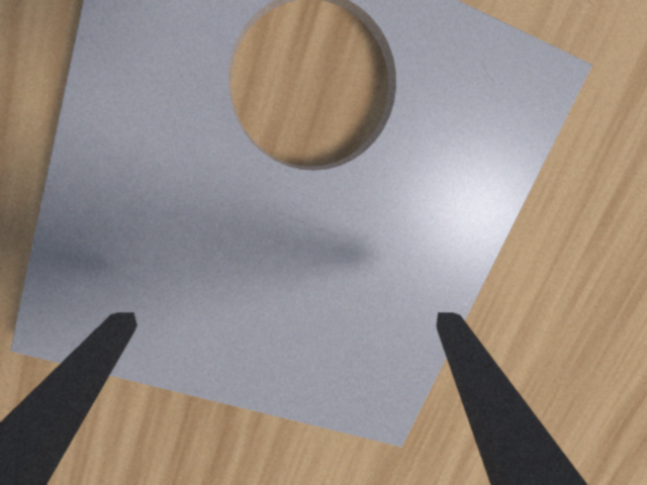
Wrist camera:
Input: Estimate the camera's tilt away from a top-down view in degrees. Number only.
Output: 18
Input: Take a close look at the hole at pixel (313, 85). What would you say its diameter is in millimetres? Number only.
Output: 50
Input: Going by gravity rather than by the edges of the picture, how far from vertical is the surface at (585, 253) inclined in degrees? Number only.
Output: 90
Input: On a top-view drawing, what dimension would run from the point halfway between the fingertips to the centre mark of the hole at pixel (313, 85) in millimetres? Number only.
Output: 62
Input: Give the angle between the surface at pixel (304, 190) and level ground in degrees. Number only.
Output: 0
